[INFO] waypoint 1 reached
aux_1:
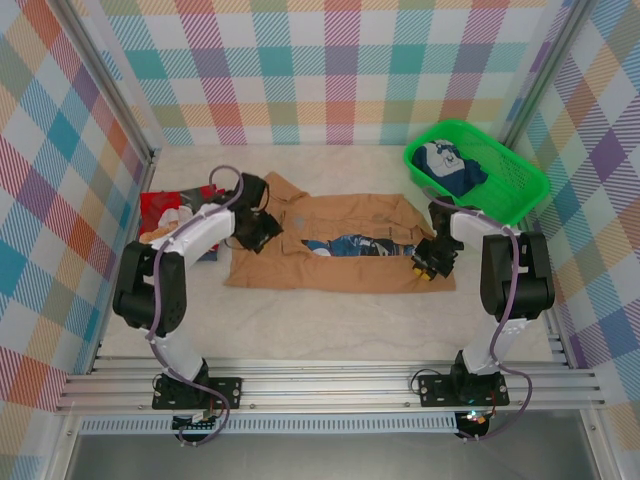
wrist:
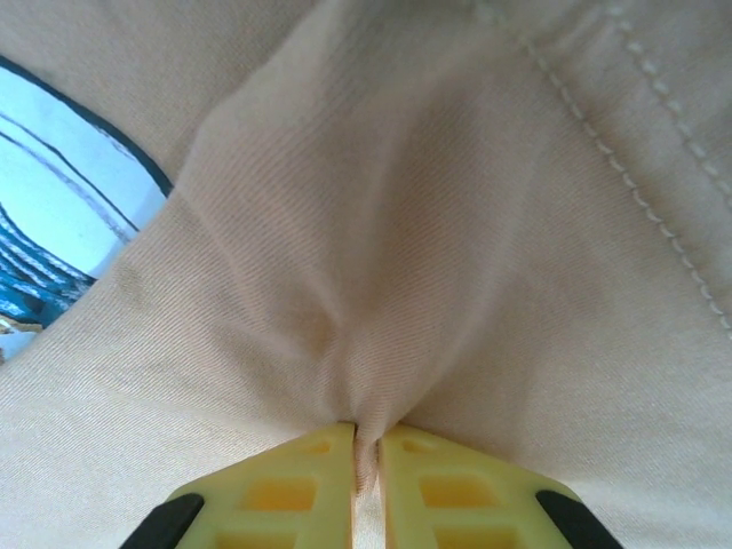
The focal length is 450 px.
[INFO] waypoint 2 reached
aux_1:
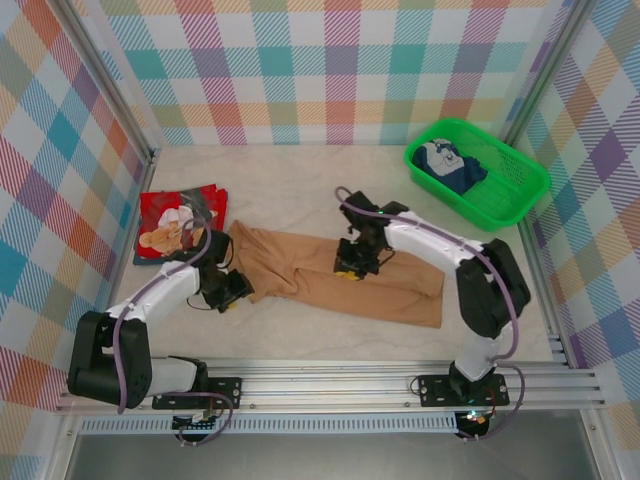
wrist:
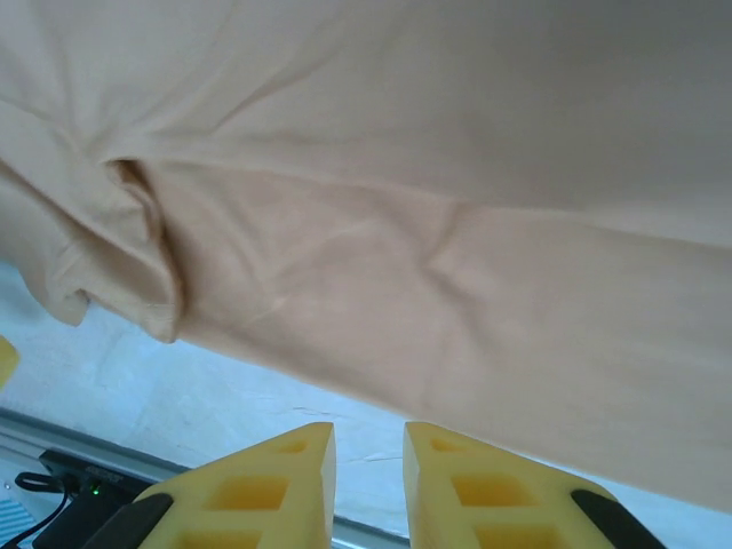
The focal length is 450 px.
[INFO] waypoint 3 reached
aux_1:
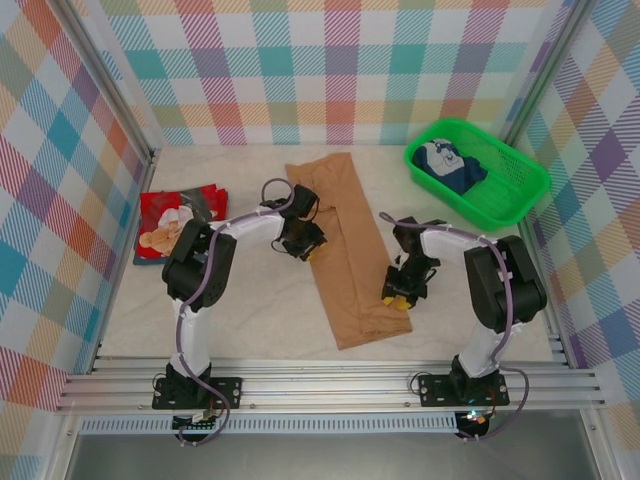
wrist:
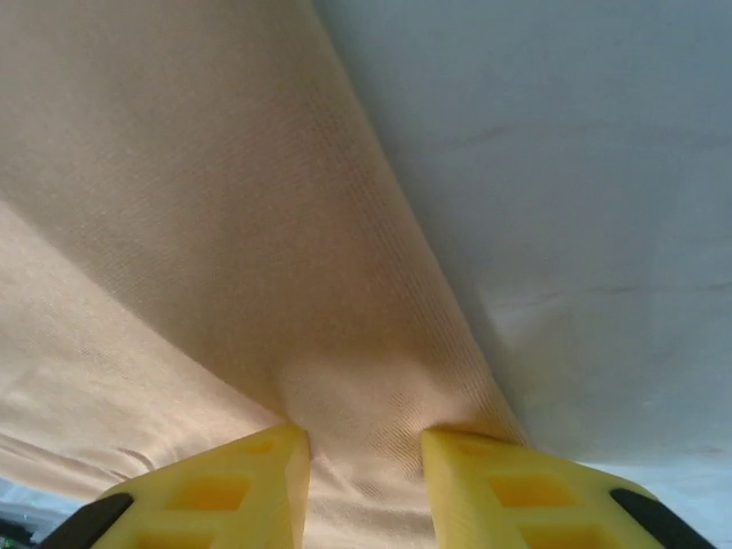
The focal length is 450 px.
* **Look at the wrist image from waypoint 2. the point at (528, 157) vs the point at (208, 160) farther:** The point at (208, 160).
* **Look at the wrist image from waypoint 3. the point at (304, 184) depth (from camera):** 0.063 m.
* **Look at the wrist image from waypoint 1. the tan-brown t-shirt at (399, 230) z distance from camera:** 0.064 m.
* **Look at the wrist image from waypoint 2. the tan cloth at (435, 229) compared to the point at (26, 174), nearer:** The tan cloth at (435, 229).
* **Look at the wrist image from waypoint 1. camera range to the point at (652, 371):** 0.072 m.
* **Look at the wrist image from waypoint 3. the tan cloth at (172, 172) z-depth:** 0.065 m.
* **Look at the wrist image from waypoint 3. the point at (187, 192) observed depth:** 0.067 m.
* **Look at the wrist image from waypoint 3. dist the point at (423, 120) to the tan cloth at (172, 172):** 0.038 m.
